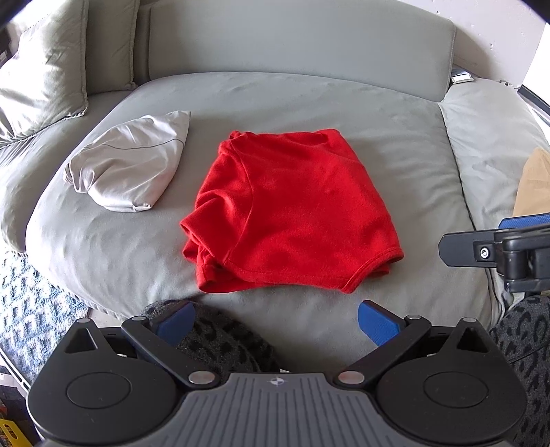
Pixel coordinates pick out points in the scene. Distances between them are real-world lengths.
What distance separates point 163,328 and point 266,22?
70.9 centimetres

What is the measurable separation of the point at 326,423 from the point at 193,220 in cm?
24.4

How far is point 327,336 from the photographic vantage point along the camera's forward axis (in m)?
0.242

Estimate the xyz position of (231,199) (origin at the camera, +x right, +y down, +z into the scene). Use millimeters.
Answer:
(-51, -44, 267)

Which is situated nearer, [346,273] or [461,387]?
[461,387]

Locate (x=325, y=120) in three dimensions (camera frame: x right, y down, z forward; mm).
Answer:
(83, -218, 420)

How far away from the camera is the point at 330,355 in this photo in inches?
9.31

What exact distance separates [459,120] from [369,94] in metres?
0.218

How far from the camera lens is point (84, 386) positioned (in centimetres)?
4.5

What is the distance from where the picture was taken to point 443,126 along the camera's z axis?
446 millimetres

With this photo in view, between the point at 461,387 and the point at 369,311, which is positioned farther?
the point at 369,311

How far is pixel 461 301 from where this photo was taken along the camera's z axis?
0.801 feet

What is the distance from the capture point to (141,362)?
60mm

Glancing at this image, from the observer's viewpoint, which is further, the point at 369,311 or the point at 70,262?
the point at 70,262

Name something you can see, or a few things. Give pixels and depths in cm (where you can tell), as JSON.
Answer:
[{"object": "grey sofa cushion", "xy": [309, 99], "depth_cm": 45.9}, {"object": "red garment", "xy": [288, 213], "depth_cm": 27.4}, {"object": "folded beige cloth", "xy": [130, 165], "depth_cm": 31.9}, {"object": "blue patterned rug", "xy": [31, 309]}]

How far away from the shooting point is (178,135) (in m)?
0.371

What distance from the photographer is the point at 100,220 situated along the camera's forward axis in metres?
0.298

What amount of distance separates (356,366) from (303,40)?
691mm
